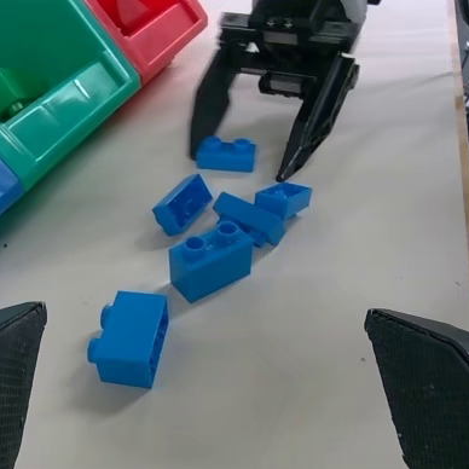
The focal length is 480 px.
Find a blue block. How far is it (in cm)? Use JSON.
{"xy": [126, 353], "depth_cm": 16.7}
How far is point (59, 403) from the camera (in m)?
0.170
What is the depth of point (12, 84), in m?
0.294
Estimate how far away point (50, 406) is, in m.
0.169
